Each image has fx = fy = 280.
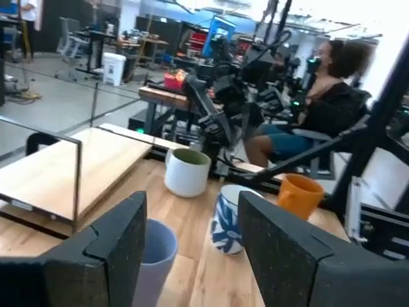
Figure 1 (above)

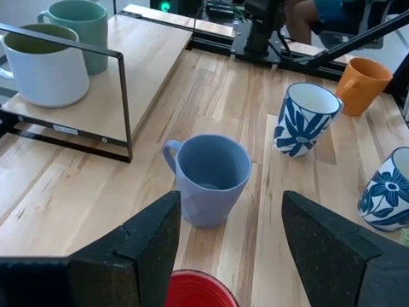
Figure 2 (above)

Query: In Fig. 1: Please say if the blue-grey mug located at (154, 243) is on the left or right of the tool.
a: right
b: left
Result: b
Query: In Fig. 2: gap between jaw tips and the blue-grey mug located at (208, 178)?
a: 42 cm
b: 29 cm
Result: b
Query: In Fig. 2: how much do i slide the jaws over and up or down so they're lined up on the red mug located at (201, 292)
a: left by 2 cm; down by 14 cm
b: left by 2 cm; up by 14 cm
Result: a
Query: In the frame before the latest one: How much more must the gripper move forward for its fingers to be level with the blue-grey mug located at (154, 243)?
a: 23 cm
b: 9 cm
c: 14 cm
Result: a
